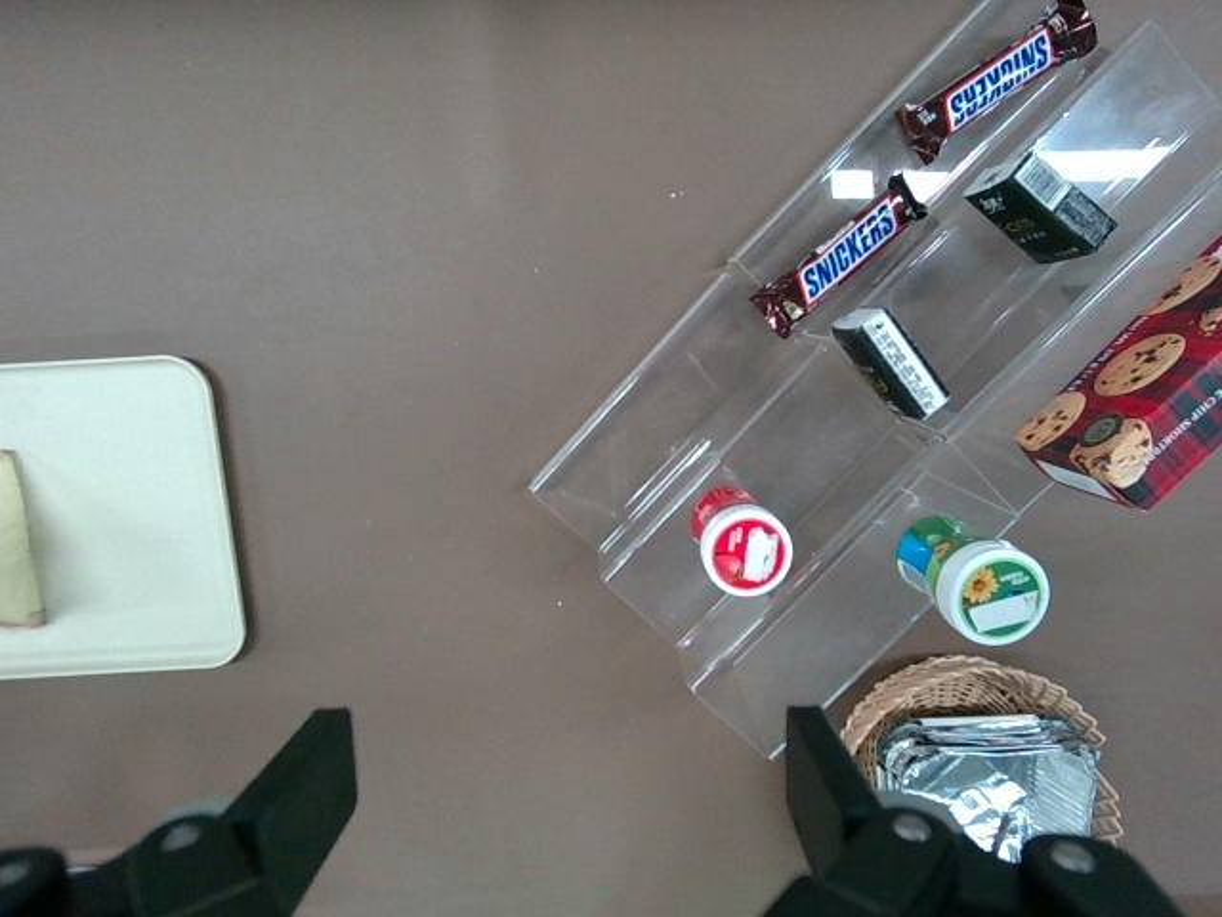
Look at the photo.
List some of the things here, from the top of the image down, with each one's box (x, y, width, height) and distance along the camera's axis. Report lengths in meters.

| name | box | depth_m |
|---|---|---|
| small black box | [964, 153, 153, 111] | 0.438 |
| brown candy bar | [750, 174, 176, 164] | 0.499 |
| white tub with red label | [691, 485, 101, 113] | 0.399 |
| white tub with green label | [897, 516, 153, 130] | 0.384 |
| wicker basket | [842, 655, 281, 189] | 0.609 |

